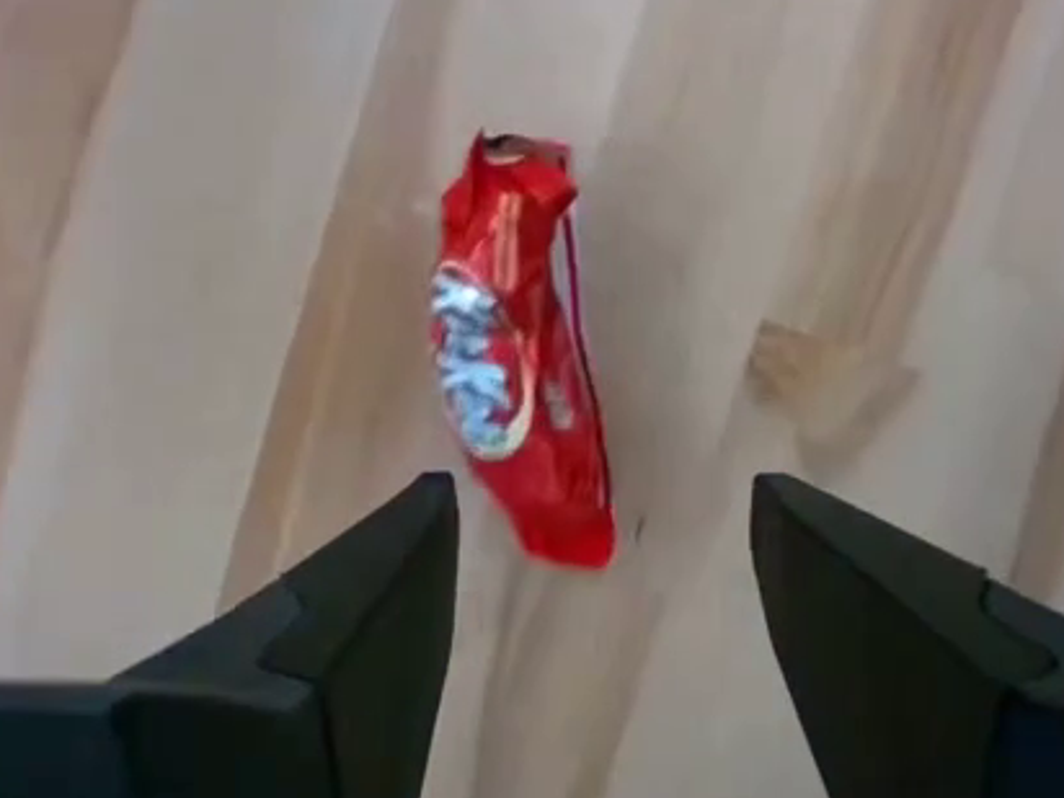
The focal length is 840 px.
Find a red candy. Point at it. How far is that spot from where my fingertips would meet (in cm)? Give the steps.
Where the fingertips would meet: pixel (609, 508), depth ≈ 11.0 cm
Red candy: pixel (510, 355), depth ≈ 14.1 cm
Forward = object depth - fingertip depth = 14.1 - 11.0 = 3.1 cm
Right of the fingertips ≈ -1.4 cm
Down from the fingertips ≈ -2.0 cm
Distance = √(forward² + right² + down²) = √(3.1² + (-1.4)² + (-2.0)²) = 3.9 cm
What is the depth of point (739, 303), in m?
0.175
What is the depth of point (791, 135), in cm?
17.3
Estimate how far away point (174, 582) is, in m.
0.164
